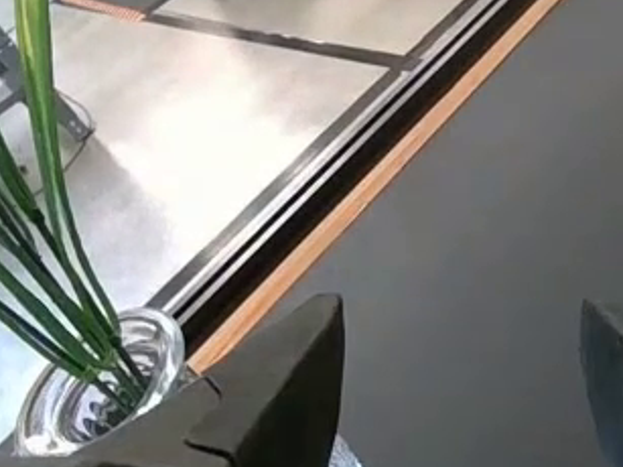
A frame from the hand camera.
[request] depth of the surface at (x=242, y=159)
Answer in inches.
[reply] 95.4 in.
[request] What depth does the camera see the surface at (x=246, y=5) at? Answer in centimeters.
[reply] 342.3 cm.
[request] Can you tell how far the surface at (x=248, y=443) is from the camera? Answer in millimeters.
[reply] 63 mm.
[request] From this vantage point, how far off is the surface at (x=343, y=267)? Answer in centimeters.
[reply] 37.2 cm.
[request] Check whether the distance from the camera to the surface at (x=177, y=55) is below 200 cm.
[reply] No.
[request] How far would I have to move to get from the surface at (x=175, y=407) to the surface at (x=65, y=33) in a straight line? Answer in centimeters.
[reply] 474.1 cm.
